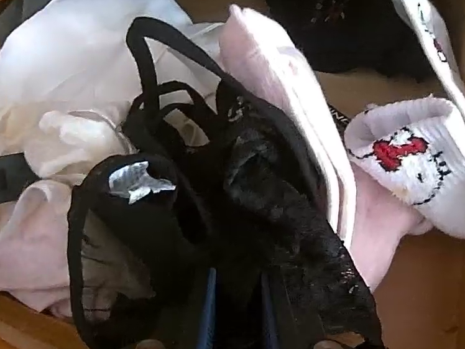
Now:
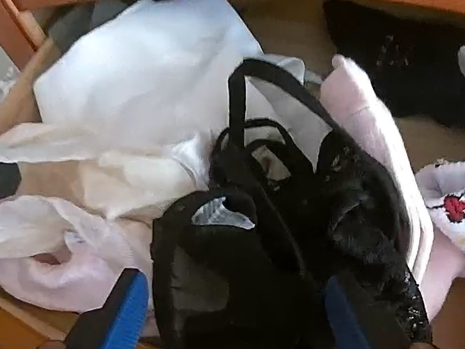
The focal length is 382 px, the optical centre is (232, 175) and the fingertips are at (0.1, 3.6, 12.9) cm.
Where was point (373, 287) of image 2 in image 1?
[286, 249]
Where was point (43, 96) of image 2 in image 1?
out of view
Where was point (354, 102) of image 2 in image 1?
[246, 48]
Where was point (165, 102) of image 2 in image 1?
[91, 82]
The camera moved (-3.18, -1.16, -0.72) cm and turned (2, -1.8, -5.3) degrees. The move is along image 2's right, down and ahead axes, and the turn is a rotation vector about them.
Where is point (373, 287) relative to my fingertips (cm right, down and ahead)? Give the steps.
Match in image 1: (286, 249)
Lens distortion: too large to triangulate
Depth ≈ 12.8 cm
Right of the camera ≈ 5.1 cm
Down from the camera ≈ 4.1 cm
Offset = (right, down, depth) - fingertips = (5.1, 4.1, 12.8) - (0.1, 3.6, 12.9) = (5.0, 0.5, -0.1) cm
Is that point where the fingertips would close? maybe
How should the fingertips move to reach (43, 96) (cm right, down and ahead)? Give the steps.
Match in image 1: out of view, so can't triangulate
Depth ≈ 25.2 cm
Right of the camera ≈ -13.9 cm
Down from the camera ≈ -5.8 cm
Offset = (right, down, depth) - fingertips = (-13.9, -5.8, 25.2) - (0.1, 3.6, 12.9) = (-14.0, -9.4, 12.3) cm
Is that point where the fingertips would close? no
